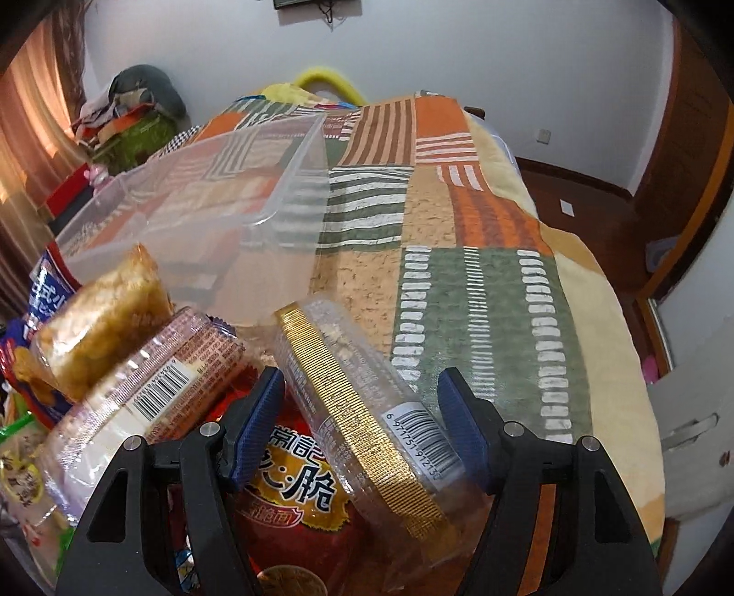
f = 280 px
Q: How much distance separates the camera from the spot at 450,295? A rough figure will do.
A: roughly 6 inches
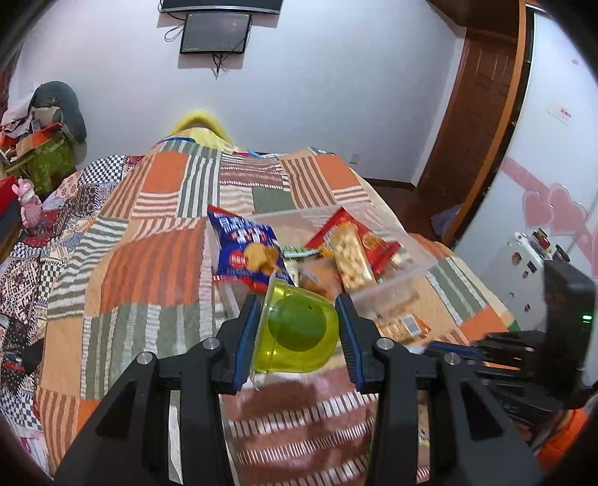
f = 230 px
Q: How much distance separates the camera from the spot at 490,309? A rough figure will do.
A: roughly 11 inches
